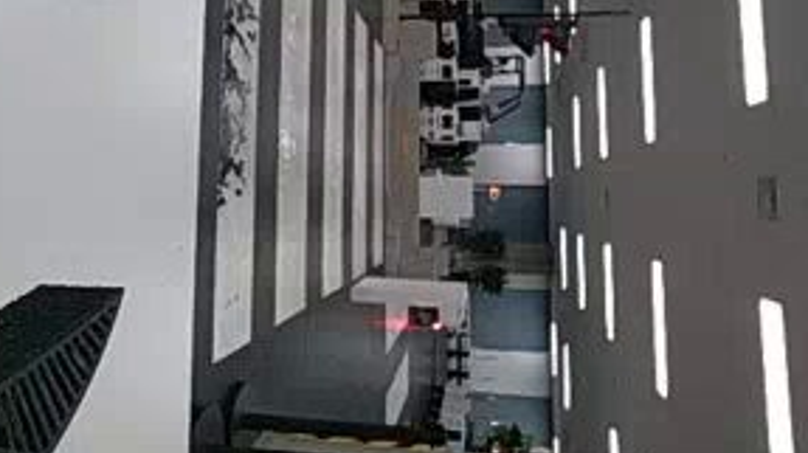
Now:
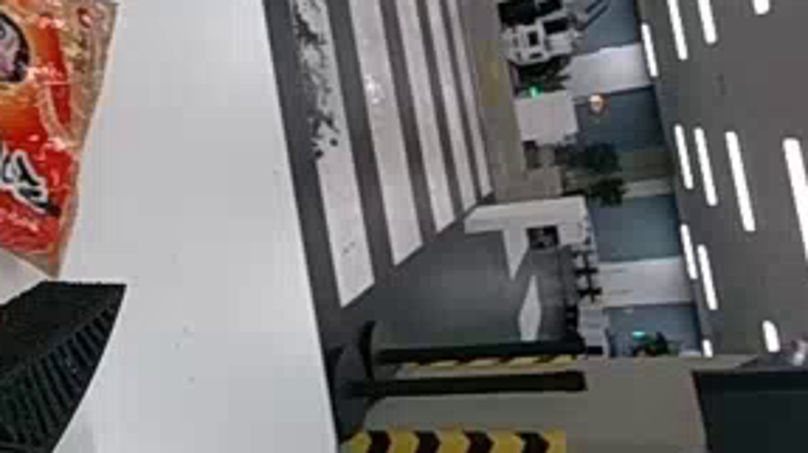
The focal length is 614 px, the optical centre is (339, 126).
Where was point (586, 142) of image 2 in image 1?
[479, 227]
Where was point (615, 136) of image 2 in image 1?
[505, 226]
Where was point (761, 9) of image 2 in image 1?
[649, 139]
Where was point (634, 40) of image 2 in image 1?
[538, 141]
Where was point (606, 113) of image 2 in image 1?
[501, 204]
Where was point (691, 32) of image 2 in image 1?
[587, 144]
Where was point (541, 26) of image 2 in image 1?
[457, 111]
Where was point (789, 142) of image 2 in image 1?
[656, 263]
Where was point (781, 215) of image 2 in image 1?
[639, 329]
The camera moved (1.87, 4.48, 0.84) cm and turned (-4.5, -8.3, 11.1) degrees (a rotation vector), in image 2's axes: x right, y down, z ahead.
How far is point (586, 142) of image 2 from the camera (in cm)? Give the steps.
Match in image 1: (479, 227)
Lens distortion: small
Corrected for the turn = (479, 227) rotated by (4.5, 8.3, -11.1) degrees = (587, 143)
Shift in x = 587 - 586 = 1 px, too small to triangulate
Estimated depth: about 1278.4 cm
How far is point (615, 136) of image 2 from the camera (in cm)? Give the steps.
Match in image 1: (505, 226)
Lens distortion: small
Corrected for the turn = (505, 226) rotated by (4.5, 8.3, -11.1) degrees = (615, 137)
Shift in y = 137 - 136 = 1 px, too small to triangulate
Estimated depth: about 1256.3 cm
